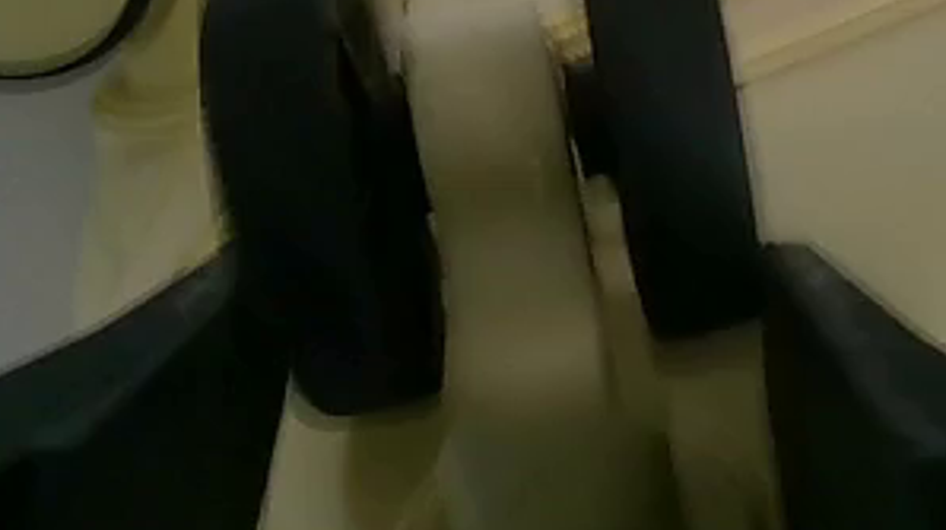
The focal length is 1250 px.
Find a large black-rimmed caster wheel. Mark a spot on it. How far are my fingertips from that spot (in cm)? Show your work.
Where the fingertips would meet: pixel (521, 266), depth ≈ 14.9 cm
Large black-rimmed caster wheel: pixel (658, 96), depth ≈ 11.9 cm
Forward = object depth - fingertip depth = 11.9 - 14.9 = -3.0 cm
Right of the fingertips ≈ 1.4 cm
Down from the fingertips ≈ -2.0 cm
Distance = √(forward² + right² + down²) = √((-3.0)² + 1.4² + (-2.0)²) = 3.9 cm
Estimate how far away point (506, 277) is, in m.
0.123
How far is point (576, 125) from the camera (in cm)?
12.8
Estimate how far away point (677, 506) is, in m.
0.122
